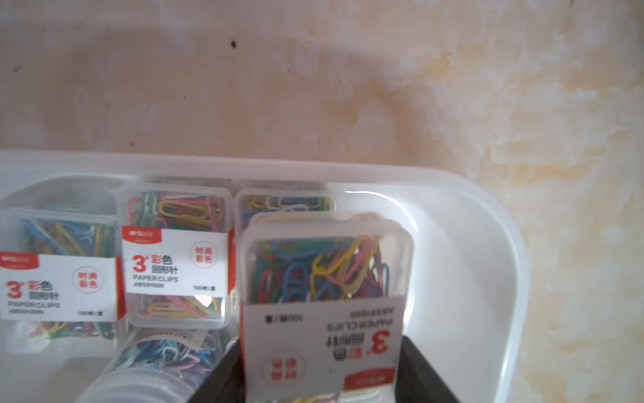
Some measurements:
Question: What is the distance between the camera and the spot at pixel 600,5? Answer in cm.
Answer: 14.2

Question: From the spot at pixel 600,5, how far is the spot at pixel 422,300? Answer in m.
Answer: 0.185

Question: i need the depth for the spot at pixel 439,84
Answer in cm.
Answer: 14.3

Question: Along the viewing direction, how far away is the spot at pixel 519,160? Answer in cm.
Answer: 15.6

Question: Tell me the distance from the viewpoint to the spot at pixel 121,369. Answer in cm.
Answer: 11.0

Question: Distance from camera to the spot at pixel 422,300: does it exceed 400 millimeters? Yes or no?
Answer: no

